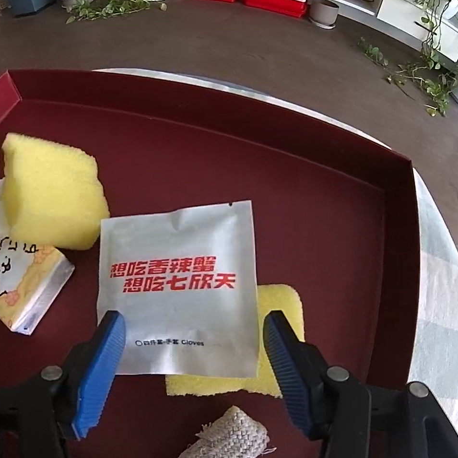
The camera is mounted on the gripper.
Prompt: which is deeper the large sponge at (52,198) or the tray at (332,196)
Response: Comparing how far the large sponge at (52,198) and the tray at (332,196) are from the camera, the farther is the tray.

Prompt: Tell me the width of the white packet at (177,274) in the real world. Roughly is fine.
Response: The white packet at (177,274) is roughly 7cm across.

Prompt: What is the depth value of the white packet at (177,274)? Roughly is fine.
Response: Seen from the camera, the white packet at (177,274) lies at a depth of 13cm.

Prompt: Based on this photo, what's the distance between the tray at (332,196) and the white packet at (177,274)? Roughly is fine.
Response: The real-world distance between the tray at (332,196) and the white packet at (177,274) is approximately 13cm.

